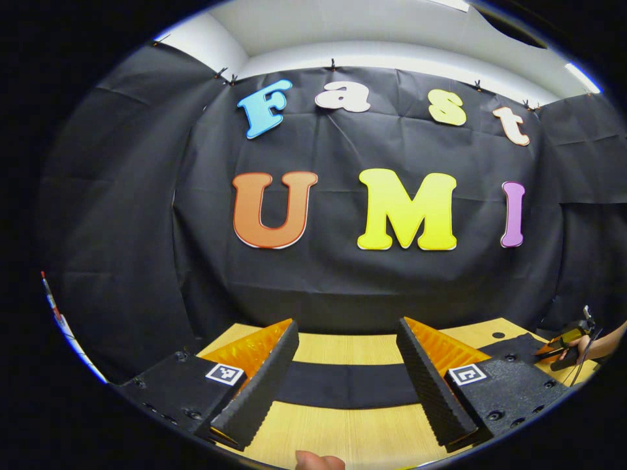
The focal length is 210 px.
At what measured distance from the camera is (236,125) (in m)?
0.661

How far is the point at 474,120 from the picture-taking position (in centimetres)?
54.8

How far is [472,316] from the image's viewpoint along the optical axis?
580 mm

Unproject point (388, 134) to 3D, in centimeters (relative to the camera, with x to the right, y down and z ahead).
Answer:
(24.0, -39.4, 60.5)

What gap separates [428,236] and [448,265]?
13.7 cm

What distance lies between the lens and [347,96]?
60.7 cm

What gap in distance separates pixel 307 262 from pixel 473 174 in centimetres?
70.6

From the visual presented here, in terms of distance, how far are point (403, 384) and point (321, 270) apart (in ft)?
1.476

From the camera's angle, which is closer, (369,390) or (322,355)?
(369,390)

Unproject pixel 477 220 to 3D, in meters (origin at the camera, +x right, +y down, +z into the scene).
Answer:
(0.581, -0.066, 0.577)

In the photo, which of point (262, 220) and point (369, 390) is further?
point (262, 220)

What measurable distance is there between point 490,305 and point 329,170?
0.860 meters

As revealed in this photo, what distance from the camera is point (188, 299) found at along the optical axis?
0.672 m

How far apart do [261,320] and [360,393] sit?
0.457 meters

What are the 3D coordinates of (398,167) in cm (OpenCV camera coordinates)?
(27.0, -25.6, 61.0)

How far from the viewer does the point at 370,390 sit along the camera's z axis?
0.340 m

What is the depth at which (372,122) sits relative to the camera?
0.604 metres

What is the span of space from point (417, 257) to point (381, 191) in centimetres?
26.7

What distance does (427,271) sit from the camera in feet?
1.953

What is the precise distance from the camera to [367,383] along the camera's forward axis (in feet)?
1.216
